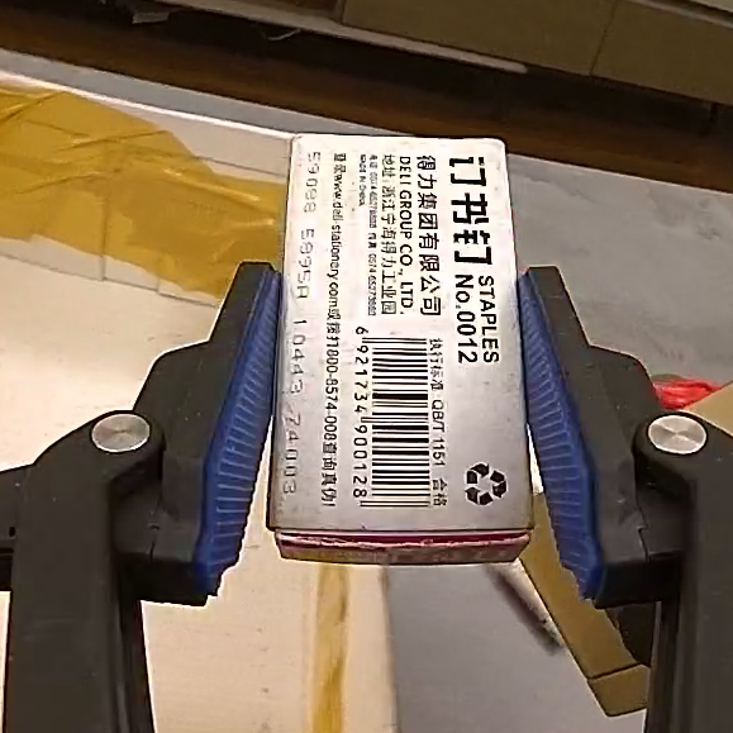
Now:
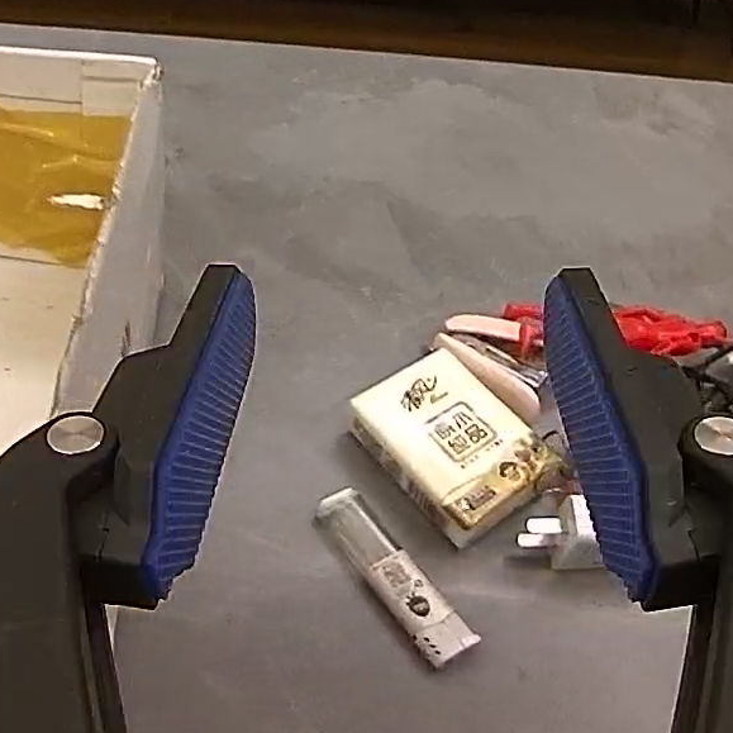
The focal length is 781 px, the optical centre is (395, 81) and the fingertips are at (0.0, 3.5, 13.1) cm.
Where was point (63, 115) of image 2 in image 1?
[268, 184]
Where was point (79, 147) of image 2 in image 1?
[274, 212]
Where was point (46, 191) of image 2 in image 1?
[234, 246]
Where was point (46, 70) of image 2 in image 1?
[253, 143]
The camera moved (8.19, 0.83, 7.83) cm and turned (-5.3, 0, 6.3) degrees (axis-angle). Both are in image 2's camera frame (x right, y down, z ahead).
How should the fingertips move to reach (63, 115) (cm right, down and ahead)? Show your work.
Match in image 1: (268, 184)
Lens distortion: too large to triangulate
Estimated depth ≈ 31.0 cm
Right of the camera ≈ -14.1 cm
Down from the camera ≈ 1.5 cm
From the fingertips = (right, down, depth) - fingertips = (-14.1, 1.5, 31.0) - (0.0, 3.5, 13.1) = (-14.1, -2.0, 17.9) cm
Between the fingers? no
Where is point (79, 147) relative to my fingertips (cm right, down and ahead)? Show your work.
Match in image 1: (274, 212)
Lens distortion: too large to triangulate
Estimated depth ≈ 31.7 cm
Right of the camera ≈ -13.7 cm
Down from the camera ≈ 2.8 cm
From the fingertips = (right, down, depth) - fingertips = (-13.7, 2.8, 31.7) - (0.0, 3.5, 13.1) = (-13.7, -0.7, 18.6) cm
Between the fingers? no
